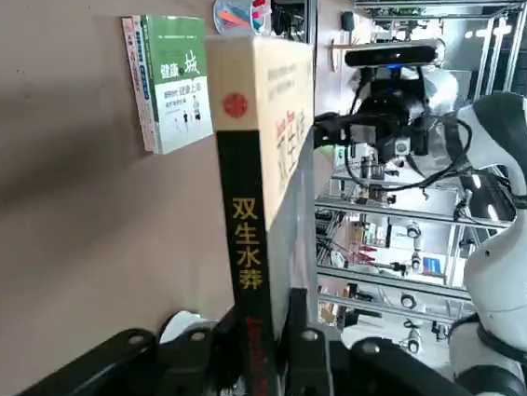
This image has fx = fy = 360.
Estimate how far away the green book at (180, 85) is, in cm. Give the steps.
Actual size ≈ 24.0 cm
Opposite edges: (172, 16), (187, 145)
Size in the image = √((187 − 172)² + (145 − 16)²) = 130 px
Depth = focal length × actual size / size in the image = 360 × 24.0 / 130 = 66.5 cm
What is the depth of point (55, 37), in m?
0.484
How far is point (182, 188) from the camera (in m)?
0.816
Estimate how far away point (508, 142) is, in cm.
47.8
